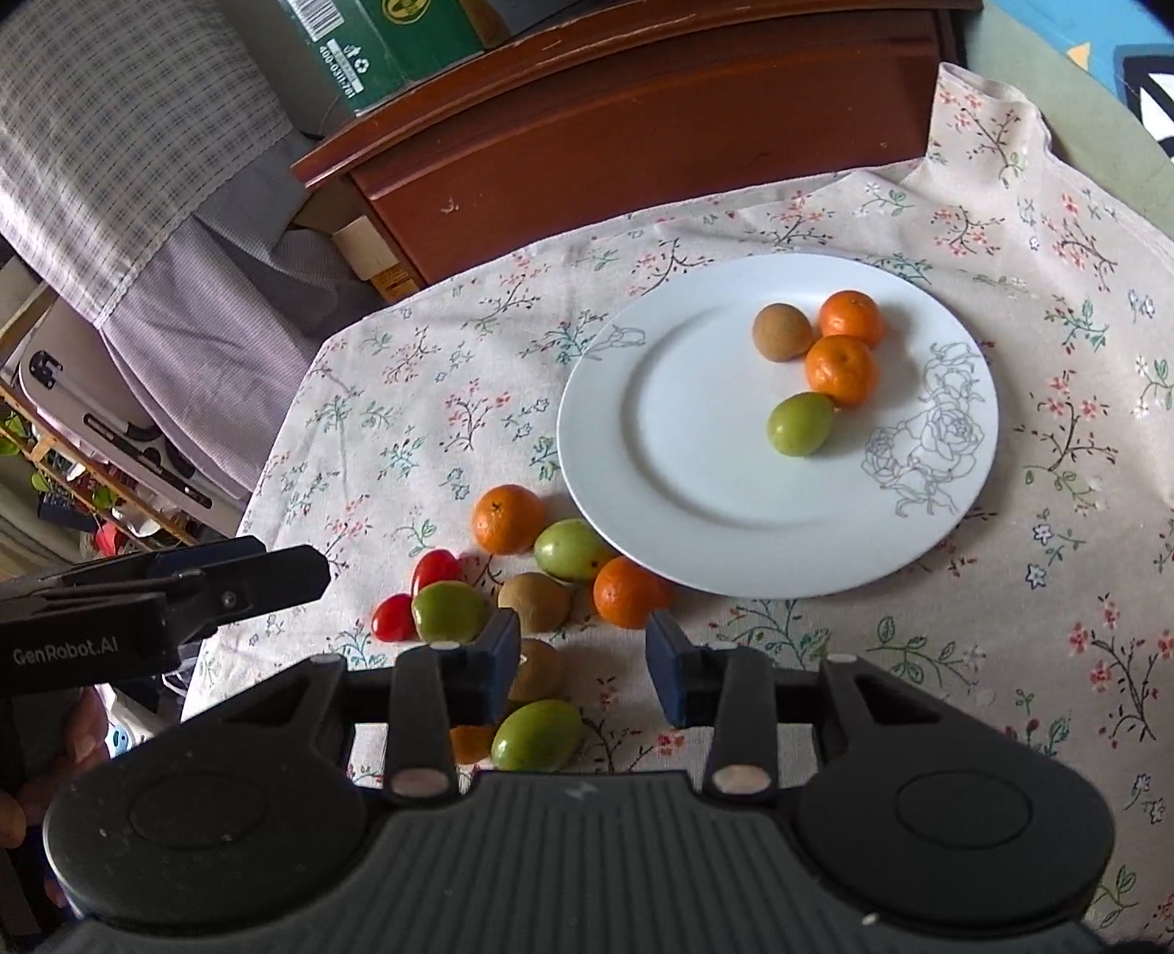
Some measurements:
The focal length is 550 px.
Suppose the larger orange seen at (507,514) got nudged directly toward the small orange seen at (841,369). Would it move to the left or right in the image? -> right
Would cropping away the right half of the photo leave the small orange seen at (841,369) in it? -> no
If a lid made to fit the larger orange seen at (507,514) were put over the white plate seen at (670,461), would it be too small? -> yes
